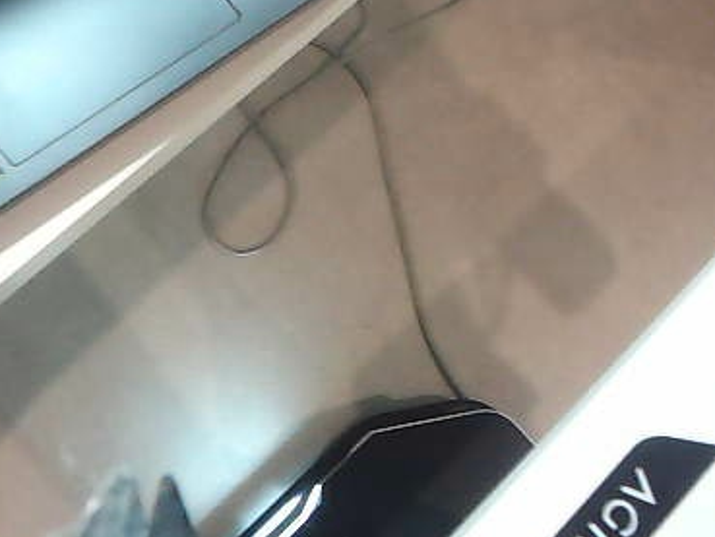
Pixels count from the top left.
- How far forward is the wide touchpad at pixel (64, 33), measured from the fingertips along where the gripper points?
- 0.293 meters
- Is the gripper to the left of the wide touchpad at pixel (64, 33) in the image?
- No
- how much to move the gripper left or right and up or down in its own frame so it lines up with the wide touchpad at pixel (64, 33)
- Left 0.067 meters / down 0.061 meters
